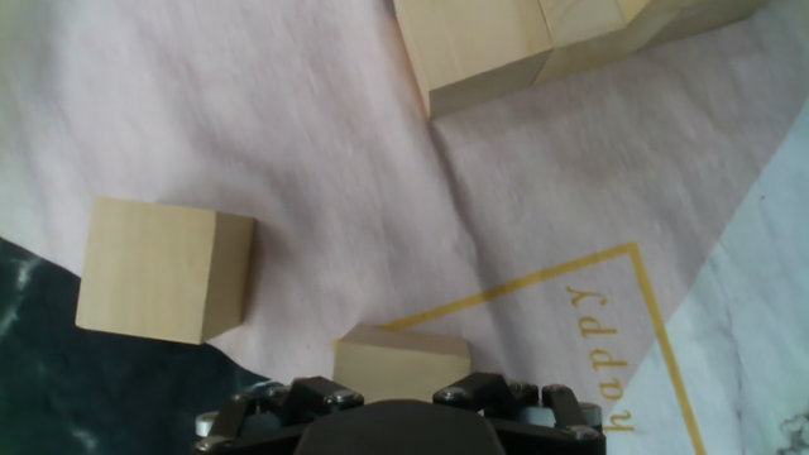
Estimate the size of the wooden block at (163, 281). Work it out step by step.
Actual span: about 5.9 cm
Endpoints: (156, 337), (173, 206)
Span in pixels = sqrt((173 - 156)^2 + (337 - 206)^2) = 132 px
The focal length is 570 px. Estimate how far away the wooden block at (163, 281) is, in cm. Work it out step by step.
Distance = focal length * actual span / span in pixels = 570 * 5.9 / 132 = 25.5 cm
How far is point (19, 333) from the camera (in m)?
0.32
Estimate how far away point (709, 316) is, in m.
0.30
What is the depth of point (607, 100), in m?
0.31
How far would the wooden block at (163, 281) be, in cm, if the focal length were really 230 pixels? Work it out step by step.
Distance = focal length * actual span / span in pixels = 230 * 5.9 / 132 = 10.3 cm
